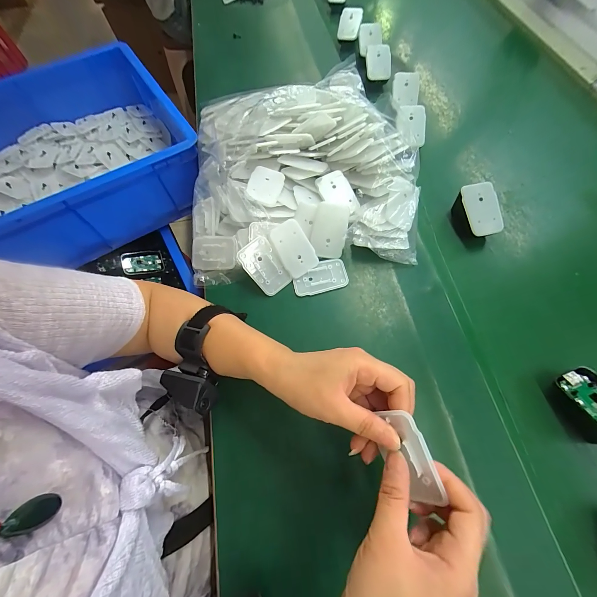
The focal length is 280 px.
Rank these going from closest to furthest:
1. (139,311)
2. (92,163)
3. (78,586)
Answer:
(78,586), (139,311), (92,163)

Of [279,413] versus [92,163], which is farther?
[92,163]

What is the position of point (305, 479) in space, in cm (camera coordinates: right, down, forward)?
(0.7, 18.2, 27.9)

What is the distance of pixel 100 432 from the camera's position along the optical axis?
0.645 ft

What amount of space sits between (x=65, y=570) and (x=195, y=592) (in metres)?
0.20

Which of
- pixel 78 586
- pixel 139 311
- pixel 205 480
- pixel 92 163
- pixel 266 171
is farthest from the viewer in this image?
pixel 92 163

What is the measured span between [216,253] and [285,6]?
63.1cm

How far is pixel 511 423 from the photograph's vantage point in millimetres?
285

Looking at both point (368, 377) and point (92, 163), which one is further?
point (92, 163)

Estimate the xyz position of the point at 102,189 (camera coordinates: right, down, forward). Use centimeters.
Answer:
(-30.6, -17.0, 43.3)

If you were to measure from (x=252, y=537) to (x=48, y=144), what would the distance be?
0.76 meters

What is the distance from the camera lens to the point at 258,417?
0.30 m

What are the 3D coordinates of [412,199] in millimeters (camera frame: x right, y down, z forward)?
(145, -127, 353)

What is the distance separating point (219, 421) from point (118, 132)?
606 mm

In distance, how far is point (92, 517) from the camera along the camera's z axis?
7.26 inches

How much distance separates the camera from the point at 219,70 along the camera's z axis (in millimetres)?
643

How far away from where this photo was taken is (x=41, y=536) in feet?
0.52

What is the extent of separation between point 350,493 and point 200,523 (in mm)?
166

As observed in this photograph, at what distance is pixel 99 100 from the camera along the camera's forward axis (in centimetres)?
57.0

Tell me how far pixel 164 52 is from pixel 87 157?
857 millimetres

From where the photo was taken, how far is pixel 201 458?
1.097 feet

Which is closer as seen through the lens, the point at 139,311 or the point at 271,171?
the point at 139,311

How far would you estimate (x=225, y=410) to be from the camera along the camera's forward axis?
0.967 feet
